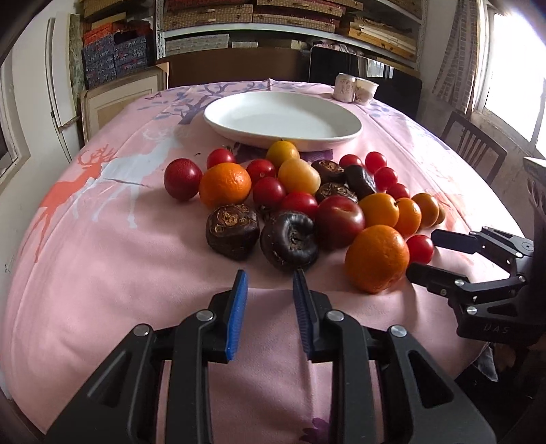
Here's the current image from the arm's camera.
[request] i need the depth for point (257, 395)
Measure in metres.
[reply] It's about 0.083 m away.
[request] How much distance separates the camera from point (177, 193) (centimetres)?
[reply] Estimated at 17.9 cm.
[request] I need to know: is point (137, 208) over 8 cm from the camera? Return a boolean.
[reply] true
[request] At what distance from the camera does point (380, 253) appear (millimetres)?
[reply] It's roughly 116 mm from the lens.
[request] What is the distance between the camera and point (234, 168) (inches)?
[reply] Maybe 6.7 in.
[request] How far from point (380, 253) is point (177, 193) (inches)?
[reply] My estimate is 6.8 in.
